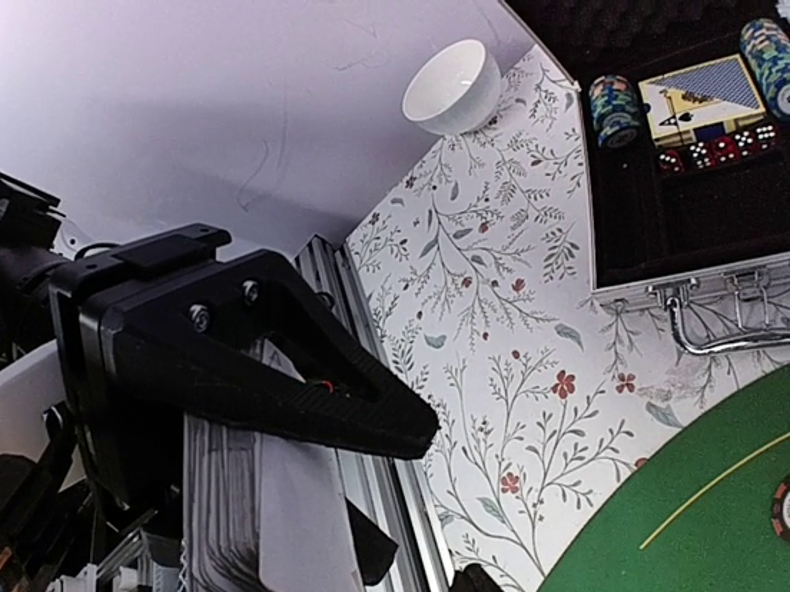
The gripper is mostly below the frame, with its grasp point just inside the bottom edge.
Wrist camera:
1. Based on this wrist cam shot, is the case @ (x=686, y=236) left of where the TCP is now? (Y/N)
N
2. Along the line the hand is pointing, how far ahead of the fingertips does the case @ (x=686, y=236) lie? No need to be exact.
About 20 cm
